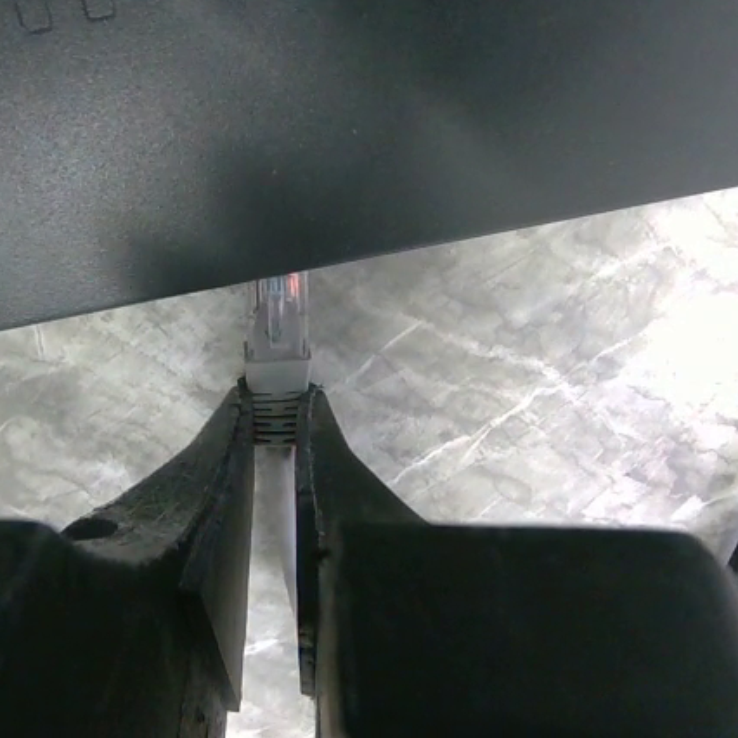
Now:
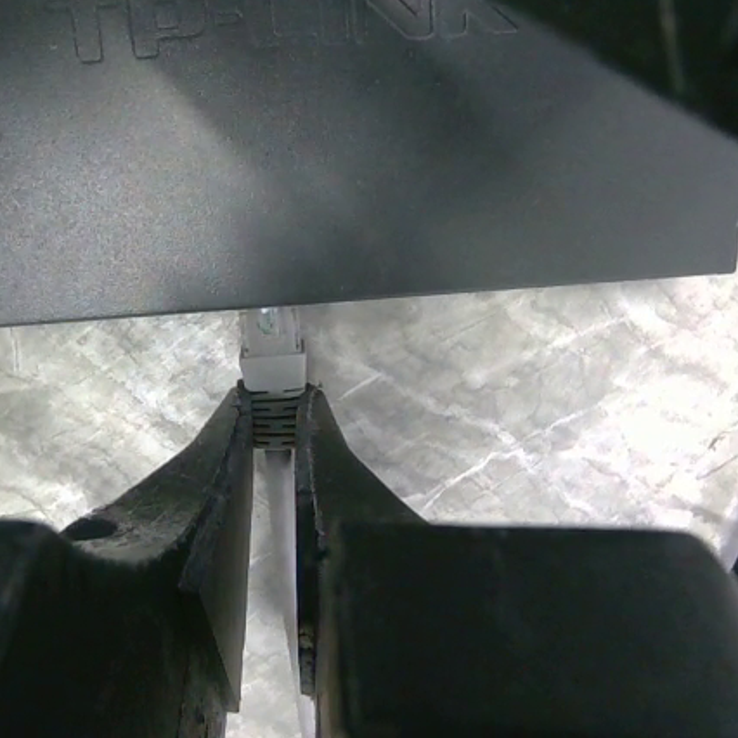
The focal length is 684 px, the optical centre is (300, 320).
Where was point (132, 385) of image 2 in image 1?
[164, 357]
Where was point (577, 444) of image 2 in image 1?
[622, 372]
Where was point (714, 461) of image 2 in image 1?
out of view
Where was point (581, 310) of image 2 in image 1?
[625, 238]
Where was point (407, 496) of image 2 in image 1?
[453, 440]
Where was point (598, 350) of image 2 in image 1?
[643, 277]
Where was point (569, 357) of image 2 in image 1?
[613, 287]
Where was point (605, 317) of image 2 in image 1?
[650, 243]
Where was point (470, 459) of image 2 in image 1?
[515, 398]
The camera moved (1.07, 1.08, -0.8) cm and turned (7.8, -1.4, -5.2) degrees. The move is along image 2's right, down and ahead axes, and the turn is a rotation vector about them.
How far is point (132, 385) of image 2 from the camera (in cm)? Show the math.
In image 1: (164, 357)
Lens distortion: small
Without the rotation = (164, 357) rotated by (-7.8, 1.4, 5.2) degrees = (172, 439)
Disparity in y = 439 - 385 = 54 px
Pixels from centre = 439 - 320 = 119 px
Depth = (focal length * move down - pixels from centre * move ahead) / disparity = (684 * 1.08 - 119 * (-0.8)) / 54 = (738.72 - (-95.2)) / 54 = 833.92 / 54 = 15.4 cm
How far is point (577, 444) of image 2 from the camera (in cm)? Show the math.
In image 1: (622, 372)
Lens distortion: small
Without the rotation = (622, 372) rotated by (-7.8, 1.4, 5.2) degrees = (640, 499)
Disparity in x = 640 - 577 = 63 px
Pixels from centre = 640 - 300 = 340 px
Depth = (focal length * move right - pixels from centre * move ahead) / disparity = (684 * 1.07 - 340 * (-0.8)) / 63 = (731.88 - (-272)) / 63 = 1003.88 / 63 = 15.9 cm
